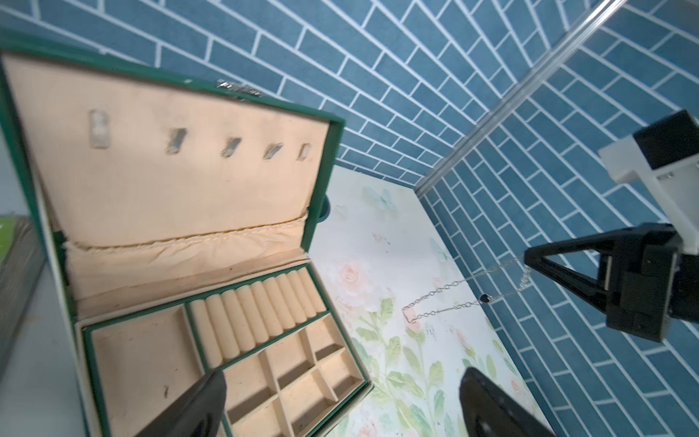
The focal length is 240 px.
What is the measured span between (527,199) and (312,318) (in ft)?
2.148

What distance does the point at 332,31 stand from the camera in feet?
1.392

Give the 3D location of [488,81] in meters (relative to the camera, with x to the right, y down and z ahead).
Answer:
(0.383, -0.374, 0.638)

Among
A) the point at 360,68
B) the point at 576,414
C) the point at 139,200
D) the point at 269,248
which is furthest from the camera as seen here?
the point at 576,414

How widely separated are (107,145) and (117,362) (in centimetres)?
15.0

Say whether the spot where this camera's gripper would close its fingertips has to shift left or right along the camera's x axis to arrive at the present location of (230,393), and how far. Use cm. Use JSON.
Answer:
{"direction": "left", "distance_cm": 9.9}

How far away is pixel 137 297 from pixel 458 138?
2.829 ft

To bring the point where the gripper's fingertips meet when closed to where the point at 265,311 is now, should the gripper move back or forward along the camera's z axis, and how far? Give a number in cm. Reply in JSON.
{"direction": "forward", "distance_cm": 16.9}

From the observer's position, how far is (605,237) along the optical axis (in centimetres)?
20.8

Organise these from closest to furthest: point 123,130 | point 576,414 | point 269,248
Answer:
point 123,130
point 269,248
point 576,414

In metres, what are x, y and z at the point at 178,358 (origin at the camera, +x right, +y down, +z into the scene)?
(-0.140, 0.100, 0.210)

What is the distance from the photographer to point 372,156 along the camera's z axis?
2.357 ft

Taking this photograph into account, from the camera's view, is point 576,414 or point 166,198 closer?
point 166,198

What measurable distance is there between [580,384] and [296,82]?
0.852m

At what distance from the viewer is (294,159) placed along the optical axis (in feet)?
0.853

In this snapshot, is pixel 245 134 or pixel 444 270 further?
pixel 444 270

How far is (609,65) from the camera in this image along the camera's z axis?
537mm

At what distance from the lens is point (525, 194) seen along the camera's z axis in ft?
2.118

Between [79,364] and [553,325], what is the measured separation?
0.804m

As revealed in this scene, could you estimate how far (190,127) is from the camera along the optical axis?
0.182 metres

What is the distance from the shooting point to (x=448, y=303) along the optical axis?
585 millimetres

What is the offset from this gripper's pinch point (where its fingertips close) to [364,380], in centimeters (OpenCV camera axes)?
(2.7, 10.7, 18.7)

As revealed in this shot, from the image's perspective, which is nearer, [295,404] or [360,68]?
[295,404]

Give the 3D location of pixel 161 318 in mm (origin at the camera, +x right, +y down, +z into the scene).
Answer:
(-158, 69, 215)

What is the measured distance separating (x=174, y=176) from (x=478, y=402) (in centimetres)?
23.0

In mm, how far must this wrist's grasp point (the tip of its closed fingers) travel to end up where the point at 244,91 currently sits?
185

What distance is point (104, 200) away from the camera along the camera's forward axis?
172mm
